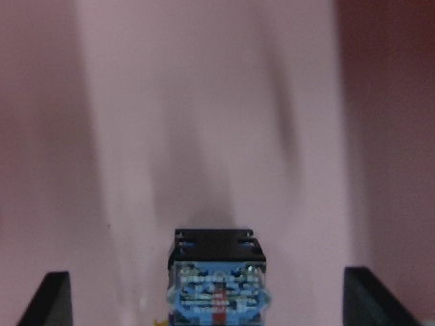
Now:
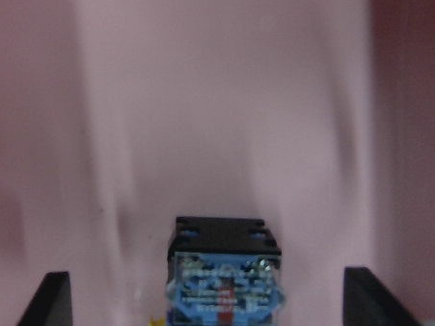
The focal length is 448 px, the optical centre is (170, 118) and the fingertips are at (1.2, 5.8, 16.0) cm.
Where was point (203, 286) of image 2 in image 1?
[198, 290]
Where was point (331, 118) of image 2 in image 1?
[307, 136]
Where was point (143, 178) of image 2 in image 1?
[144, 197]
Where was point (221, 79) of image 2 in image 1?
[210, 107]
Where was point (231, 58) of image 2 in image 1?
[218, 87]
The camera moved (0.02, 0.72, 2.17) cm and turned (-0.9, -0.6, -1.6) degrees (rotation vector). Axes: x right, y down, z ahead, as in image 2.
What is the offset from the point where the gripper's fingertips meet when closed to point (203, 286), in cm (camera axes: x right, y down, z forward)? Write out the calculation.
Same point in image 1: (198, 290)
Lens distortion: small
With the camera's turn undone = (198, 290) rotated by (0.9, 0.6, 1.6) degrees = (198, 283)
Shift in x = 198 − 203 = -5 px, too small to triangulate
Estimated depth ≈ 13.7 cm
Right of the camera = (x − centre x) × depth / focal length = (203 − 170) × 13.7 / 448 = 1.0 cm
Down from the camera = (y − centre y) × depth / focal length = (286 − 118) × 13.7 / 448 = 5.1 cm
Offset = (right, down, depth) − fingertips = (1.0, 5.1, 13.7) − (1.2, 5.8, 16.0) = (-0.2, -0.7, -2.3) cm
Between the fingers? yes
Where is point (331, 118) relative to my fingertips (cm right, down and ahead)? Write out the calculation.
Same point in image 1: (307, 136)
Lens distortion: small
With the camera's turn undone = (307, 136) rotated by (0.9, 0.6, 1.6) degrees = (312, 133)
Shift in x = 312 − 331 = -19 px
Pixels from centre = 312 − 170 = 142 px
Depth = (focal length × move right − pixels from centre × move ahead) / shift = (448 × 0.02 − 142 × 2.17) / (-19) = (8.96 − 308.14) / (-19) = -299.18 / (-19) = 15.7 cm
Right of the camera = (x − centre x) × depth / focal length = (331 − 170) × 15.7 / 448 = 5.6 cm
Down from the camera = (y − centre y) × depth / focal length = (118 − 118) × 15.7 / 448 = 0.0 cm
Offset = (right, down, depth) − fingertips = (5.6, 0.0, 15.7) − (1.2, 5.8, 16.0) = (4.4, -5.8, -0.3) cm
Between the fingers? no
